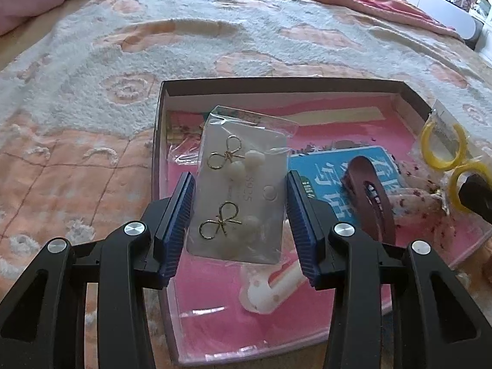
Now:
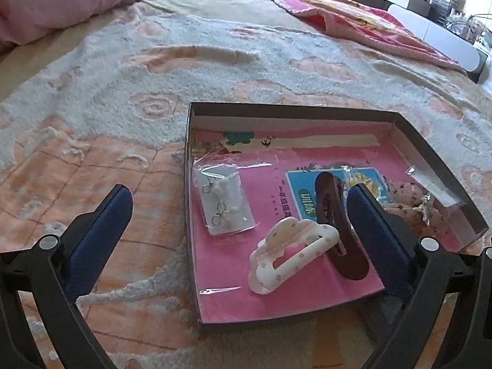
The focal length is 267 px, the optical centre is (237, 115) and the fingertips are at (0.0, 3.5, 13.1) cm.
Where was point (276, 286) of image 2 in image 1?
[274, 307]
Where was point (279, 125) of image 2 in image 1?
[267, 102]
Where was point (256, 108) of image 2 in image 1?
[240, 83]
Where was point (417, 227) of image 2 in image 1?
[434, 217]
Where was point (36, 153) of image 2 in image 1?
[0, 156]
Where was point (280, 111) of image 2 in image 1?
[268, 85]
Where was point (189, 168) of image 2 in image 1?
[161, 160]
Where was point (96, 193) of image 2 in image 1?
[61, 197]
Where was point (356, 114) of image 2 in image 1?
[356, 84]
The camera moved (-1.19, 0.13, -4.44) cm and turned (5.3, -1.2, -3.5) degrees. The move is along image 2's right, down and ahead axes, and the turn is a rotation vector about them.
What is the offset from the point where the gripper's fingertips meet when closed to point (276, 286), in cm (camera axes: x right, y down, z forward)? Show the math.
Same point in image 1: (274, 307)
Lens distortion: too large to triangulate
Depth by eye ≈ 14.6 cm
Right of the camera ≈ 2.5 cm
Down from the camera ≈ 11.1 cm
From the fingertips = (right, down, depth) - fingertips = (2.5, 11.1, 14.6) - (0.0, 3.5, 13.1) = (2.5, 7.6, 1.5) cm
Between the fingers? no
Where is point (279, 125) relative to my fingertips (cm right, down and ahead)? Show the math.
Same point in image 1: (267, 102)
Lens distortion: small
Without the rotation = (267, 102) rotated by (-5.3, 1.2, 3.5) degrees = (273, 129)
Parallax in x = 273 - 279 = -6 px, too small to triangulate
Depth by eye ≈ 32.2 cm
Right of the camera = (x - centre x) * depth / focal length = (279 - 237) * 32.2 / 267 = 5.1 cm
Down from the camera = (y - centre y) * depth / focal length = (125 - 115) * 32.2 / 267 = 1.2 cm
From the fingertips = (right, down, depth) - fingertips = (5.1, 1.2, 32.2) - (0.0, 3.5, 13.1) = (5.1, -2.3, 19.1) cm
Between the fingers? no
